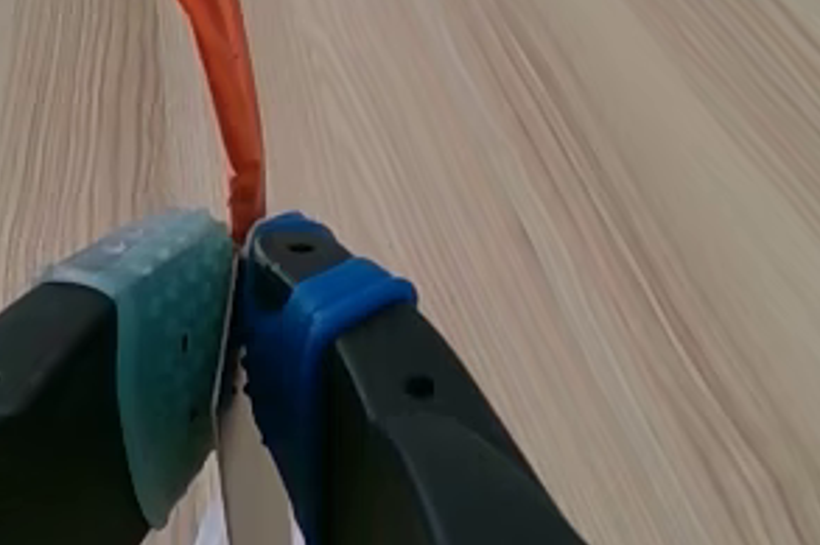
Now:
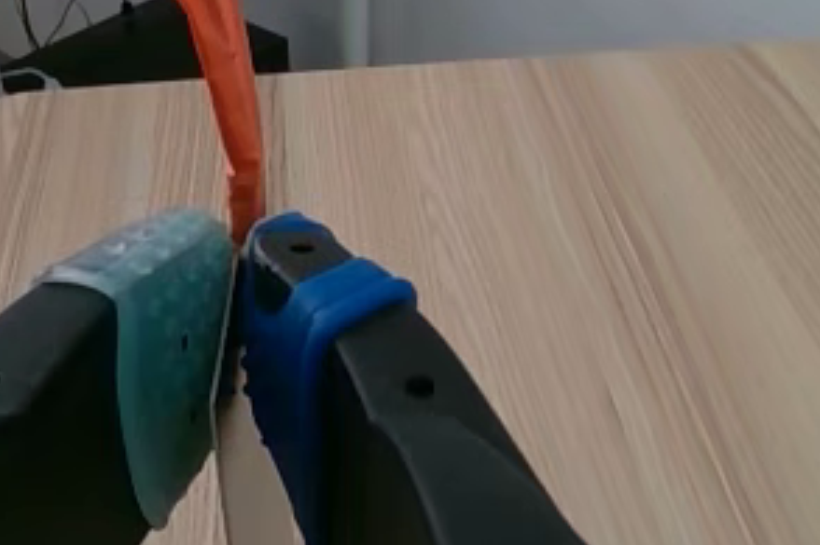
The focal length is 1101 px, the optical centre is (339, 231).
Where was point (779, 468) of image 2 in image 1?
[711, 280]
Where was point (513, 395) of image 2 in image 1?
[414, 236]
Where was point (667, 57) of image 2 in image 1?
out of view
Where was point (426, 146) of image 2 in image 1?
[311, 2]
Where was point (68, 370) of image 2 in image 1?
on the gripper
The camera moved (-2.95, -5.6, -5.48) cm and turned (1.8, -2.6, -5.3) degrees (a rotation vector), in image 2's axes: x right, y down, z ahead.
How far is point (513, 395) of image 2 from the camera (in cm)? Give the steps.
Match in image 1: (414, 236)
Lens distortion: small
Corrected for the turn = (414, 236) rotated by (-1.8, 2.6, 5.3) degrees = (462, 280)
Parallax in y = 280 - 395 = -115 px
Pixels from centre = 280 - 231 = 49 px
Depth = (focal length * move down - pixels from centre * move ahead) / parallax = (1101 * (-5.6) - 49 * (-5.48)) / (-115) = (-6165.6 - (-268.52)) / (-115) = -5897.08 / (-115) = 51.3 cm
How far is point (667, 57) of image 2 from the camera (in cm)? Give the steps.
Match in image 1: out of view, so can't triangulate
Depth by eye: about 73.9 cm
